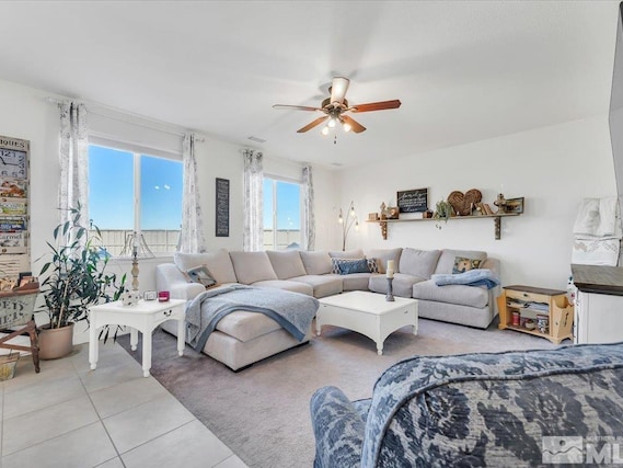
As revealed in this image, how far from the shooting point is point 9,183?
8.96ft

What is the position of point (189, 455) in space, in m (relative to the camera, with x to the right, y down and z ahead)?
(-0.64, 1.15, 1.53)

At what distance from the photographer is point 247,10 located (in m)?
1.88

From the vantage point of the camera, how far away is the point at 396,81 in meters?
2.74

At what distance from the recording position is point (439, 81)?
2.77 meters

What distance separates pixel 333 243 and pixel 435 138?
9.52 feet

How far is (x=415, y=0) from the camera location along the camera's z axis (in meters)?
1.82

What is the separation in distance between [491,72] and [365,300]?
2.47m

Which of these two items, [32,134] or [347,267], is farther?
[347,267]

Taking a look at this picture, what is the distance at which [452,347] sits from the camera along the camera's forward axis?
3000 millimetres

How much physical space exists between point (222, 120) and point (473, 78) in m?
2.75

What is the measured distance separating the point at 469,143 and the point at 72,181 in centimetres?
526

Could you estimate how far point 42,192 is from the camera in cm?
293

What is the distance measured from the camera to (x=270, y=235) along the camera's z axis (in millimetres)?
5434

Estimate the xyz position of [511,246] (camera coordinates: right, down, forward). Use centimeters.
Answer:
(286, 17, 431)

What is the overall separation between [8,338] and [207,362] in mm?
1522

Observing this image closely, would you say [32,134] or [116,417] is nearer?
[116,417]

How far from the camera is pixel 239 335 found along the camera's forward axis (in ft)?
7.82

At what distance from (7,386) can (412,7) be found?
3.86 metres

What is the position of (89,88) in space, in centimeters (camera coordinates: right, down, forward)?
(-219, -143, 287)

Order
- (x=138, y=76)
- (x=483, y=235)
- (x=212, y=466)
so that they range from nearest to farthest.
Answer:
(x=212, y=466) < (x=138, y=76) < (x=483, y=235)

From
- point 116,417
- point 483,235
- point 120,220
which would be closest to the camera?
point 116,417

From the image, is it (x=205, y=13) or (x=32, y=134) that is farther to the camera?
(x=32, y=134)
